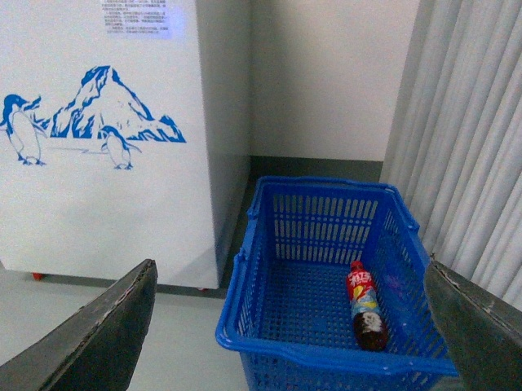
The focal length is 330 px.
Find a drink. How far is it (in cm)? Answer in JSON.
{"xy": [364, 305], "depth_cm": 68.5}
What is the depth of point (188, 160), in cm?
56.6
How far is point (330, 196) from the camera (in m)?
0.76
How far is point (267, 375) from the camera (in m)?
0.51
